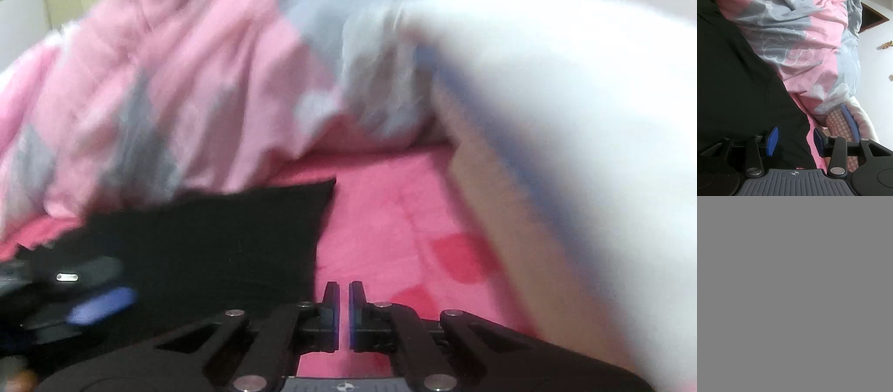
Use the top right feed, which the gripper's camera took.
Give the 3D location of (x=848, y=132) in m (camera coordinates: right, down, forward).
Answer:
(0.147, 0.097, 0.363)

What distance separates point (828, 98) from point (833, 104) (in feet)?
0.144

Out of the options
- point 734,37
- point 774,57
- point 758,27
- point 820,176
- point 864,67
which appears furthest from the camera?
point 864,67

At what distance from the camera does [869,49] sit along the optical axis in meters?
1.493

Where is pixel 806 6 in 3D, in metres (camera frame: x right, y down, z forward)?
(0.021, -0.172, 0.226)

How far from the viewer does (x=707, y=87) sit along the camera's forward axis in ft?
0.316

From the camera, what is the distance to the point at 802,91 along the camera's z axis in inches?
12.61

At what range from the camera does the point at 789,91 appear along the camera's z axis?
29.4 cm

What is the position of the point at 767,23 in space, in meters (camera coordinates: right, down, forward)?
(-0.042, -0.110, 0.186)

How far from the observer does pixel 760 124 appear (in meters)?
0.149

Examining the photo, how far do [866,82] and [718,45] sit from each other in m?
1.479

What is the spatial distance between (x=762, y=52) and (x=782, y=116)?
0.354 feet

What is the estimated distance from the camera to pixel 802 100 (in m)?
0.358

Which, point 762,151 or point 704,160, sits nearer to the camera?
point 704,160

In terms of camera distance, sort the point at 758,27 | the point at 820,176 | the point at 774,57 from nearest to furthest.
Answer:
the point at 820,176
the point at 758,27
the point at 774,57

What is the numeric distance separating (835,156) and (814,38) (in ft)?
0.731

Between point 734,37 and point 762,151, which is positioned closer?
point 762,151

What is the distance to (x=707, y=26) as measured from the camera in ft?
0.391

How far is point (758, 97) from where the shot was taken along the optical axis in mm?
167

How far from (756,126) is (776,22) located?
156 mm

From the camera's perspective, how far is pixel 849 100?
39.5cm

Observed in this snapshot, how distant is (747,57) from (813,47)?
0.440ft

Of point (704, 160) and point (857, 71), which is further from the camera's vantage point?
point (857, 71)
